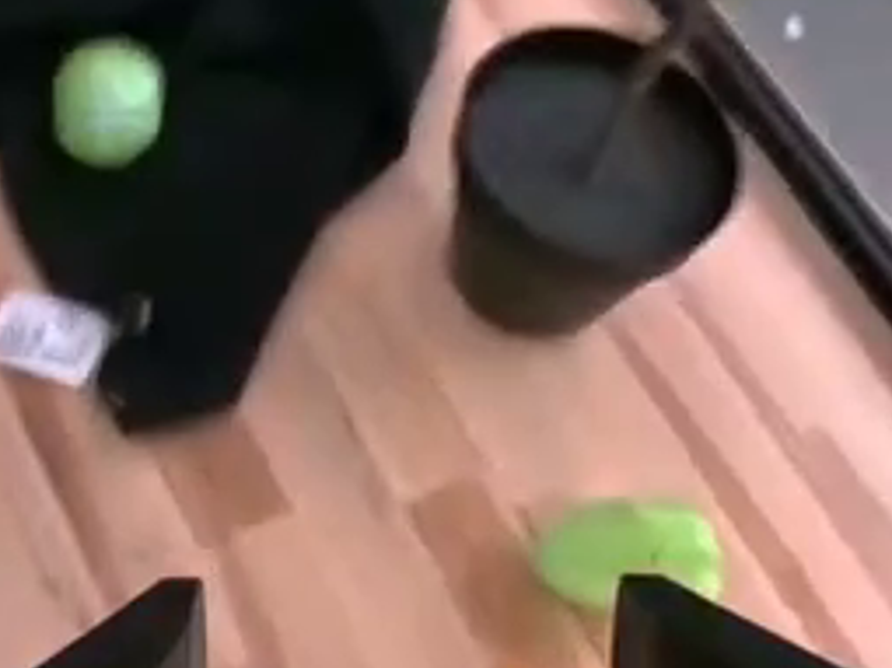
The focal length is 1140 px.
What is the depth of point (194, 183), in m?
0.531
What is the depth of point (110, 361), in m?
0.491
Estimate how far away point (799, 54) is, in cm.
186.6
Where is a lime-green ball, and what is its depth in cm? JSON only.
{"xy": [106, 75], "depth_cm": 50.7}
